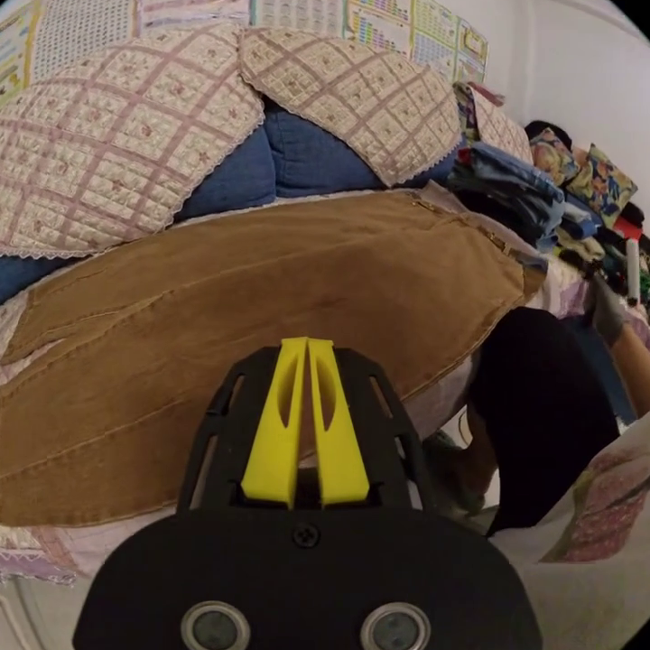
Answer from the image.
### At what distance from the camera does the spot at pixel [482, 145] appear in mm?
Roughly 875 mm.

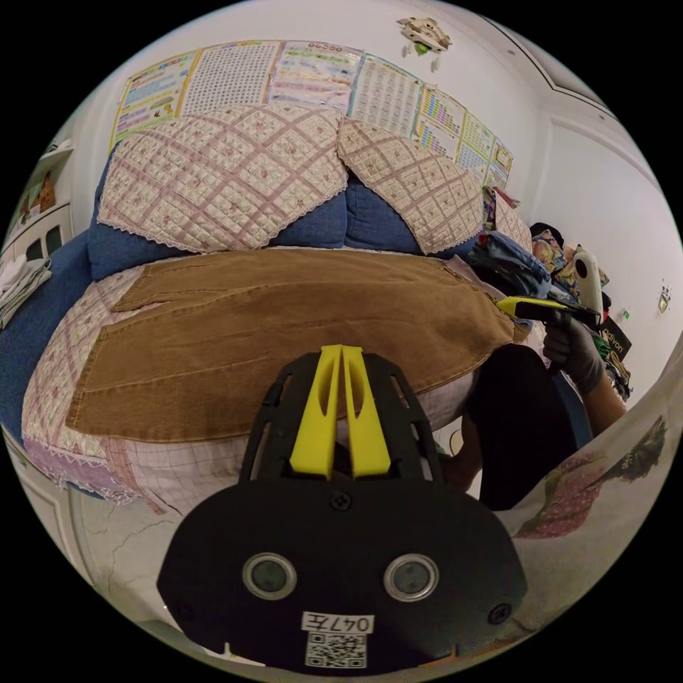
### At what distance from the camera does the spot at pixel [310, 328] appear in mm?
Roughly 524 mm.

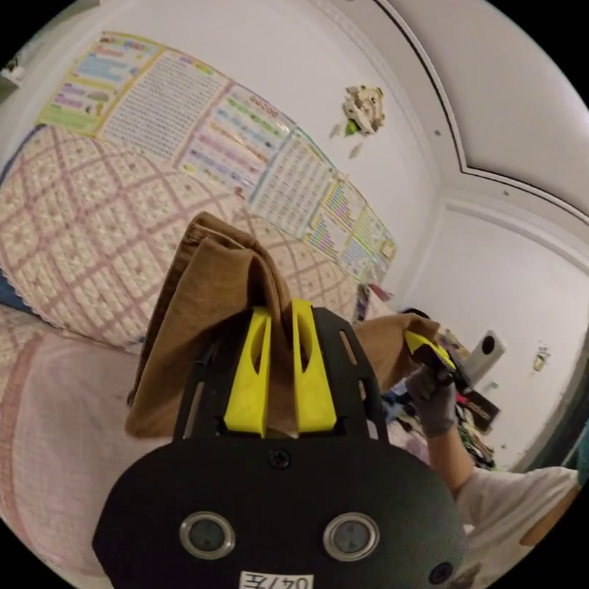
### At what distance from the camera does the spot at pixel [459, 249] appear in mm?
Roughly 2954 mm.

